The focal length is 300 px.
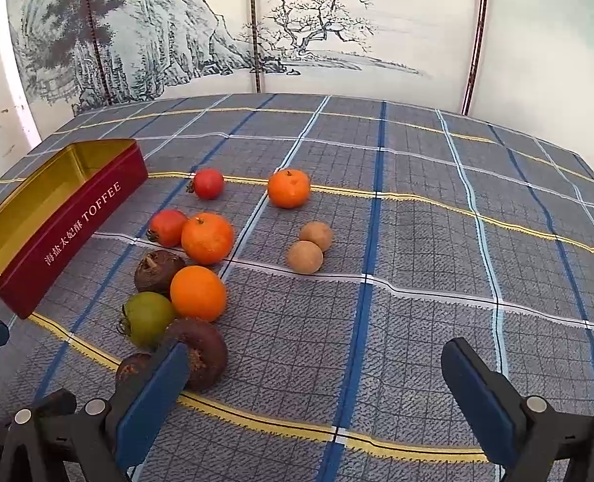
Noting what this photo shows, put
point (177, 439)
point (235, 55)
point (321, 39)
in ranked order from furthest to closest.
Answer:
point (235, 55), point (321, 39), point (177, 439)

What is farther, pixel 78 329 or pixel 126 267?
pixel 126 267

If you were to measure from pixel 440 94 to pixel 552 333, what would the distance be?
1.870ft

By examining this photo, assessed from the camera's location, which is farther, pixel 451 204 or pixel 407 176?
pixel 407 176

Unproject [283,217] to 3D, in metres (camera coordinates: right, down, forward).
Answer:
(-0.012, -0.021, 0.270)

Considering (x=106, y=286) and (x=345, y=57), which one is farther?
(x=345, y=57)

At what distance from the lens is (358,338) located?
179mm

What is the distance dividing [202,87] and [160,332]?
0.719 m

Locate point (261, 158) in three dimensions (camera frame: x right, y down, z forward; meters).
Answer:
(-0.043, -0.099, 0.351)

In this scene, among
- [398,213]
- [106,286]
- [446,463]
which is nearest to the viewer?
[446,463]

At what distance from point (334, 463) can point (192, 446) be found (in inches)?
3.11

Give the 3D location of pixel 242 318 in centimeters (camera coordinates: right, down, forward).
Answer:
(-3.7, 5.2, 19.5)

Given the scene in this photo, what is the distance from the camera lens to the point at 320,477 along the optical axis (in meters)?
0.118

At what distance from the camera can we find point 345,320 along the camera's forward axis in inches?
7.42

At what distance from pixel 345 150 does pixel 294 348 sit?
260 mm

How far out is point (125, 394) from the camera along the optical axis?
0.222 feet

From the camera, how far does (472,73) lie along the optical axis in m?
0.494

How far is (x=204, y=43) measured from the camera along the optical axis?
2.000ft

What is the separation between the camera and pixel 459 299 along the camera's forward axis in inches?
7.63

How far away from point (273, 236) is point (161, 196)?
0.147 meters

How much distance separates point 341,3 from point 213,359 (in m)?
0.671

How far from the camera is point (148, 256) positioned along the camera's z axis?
0.200 metres

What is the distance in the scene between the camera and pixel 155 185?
32.3 cm
